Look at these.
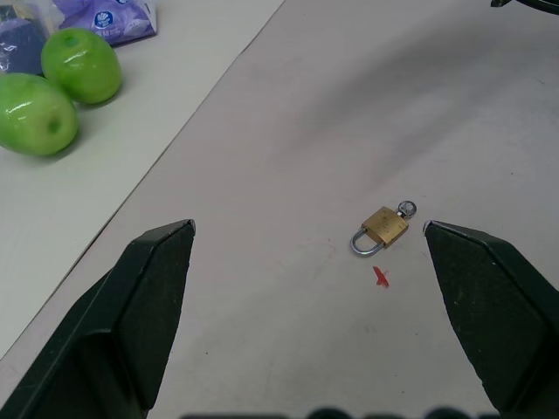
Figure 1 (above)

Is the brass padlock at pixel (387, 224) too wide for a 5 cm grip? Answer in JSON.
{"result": false}
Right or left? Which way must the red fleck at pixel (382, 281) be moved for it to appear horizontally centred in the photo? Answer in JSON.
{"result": "left"}
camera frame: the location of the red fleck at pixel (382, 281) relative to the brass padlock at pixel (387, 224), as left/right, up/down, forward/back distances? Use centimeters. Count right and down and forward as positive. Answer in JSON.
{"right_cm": -0.8, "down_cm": 3.4, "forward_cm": -1.8}
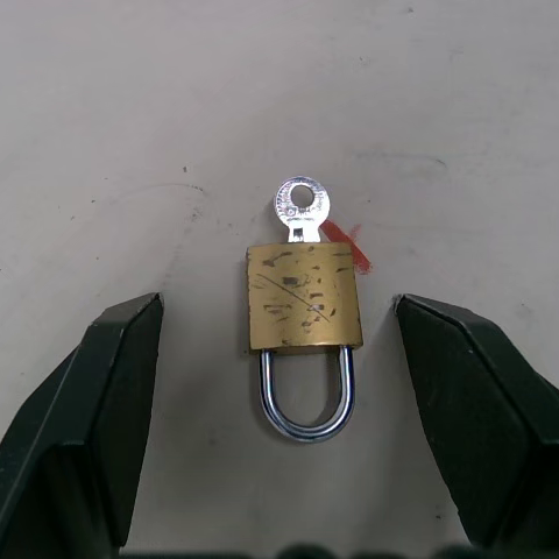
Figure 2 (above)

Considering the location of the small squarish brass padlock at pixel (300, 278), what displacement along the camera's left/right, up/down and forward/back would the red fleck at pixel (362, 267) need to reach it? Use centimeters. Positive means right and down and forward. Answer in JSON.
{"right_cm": -1.5, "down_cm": 0.3, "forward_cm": -0.7}
